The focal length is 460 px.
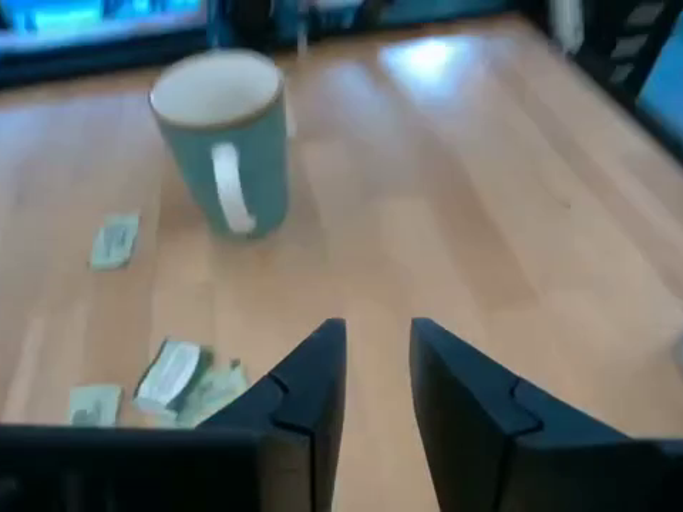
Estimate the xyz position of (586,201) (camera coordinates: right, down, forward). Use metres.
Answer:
(0.210, -0.047, 0.400)

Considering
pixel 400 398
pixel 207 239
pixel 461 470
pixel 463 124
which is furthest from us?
pixel 463 124

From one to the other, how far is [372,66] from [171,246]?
0.342 metres

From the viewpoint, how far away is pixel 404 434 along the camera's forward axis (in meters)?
0.276

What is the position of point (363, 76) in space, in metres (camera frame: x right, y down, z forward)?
(0.026, -0.215, 0.553)

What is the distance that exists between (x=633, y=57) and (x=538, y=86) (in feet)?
0.939

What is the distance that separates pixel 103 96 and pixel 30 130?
91 millimetres

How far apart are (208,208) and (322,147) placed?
15.0cm

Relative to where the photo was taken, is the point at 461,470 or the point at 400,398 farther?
the point at 400,398

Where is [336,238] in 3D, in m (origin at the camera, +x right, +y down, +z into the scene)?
(-0.005, -0.015, 0.382)

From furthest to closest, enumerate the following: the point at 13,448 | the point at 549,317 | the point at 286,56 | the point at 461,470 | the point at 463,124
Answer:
the point at 286,56 > the point at 463,124 > the point at 549,317 > the point at 461,470 > the point at 13,448

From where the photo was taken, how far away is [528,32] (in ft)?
1.999

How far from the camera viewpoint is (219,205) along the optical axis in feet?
1.144

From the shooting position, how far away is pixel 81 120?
1.693 ft

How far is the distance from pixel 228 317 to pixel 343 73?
36.0cm

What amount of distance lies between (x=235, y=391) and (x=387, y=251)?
0.160m

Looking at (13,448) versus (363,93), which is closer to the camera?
(13,448)

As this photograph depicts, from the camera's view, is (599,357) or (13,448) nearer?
(13,448)

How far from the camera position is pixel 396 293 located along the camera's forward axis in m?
0.344

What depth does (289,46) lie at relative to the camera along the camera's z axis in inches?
23.58

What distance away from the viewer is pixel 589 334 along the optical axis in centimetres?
31.6

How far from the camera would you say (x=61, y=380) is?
0.306 meters

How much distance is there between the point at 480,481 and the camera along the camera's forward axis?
6.7 cm
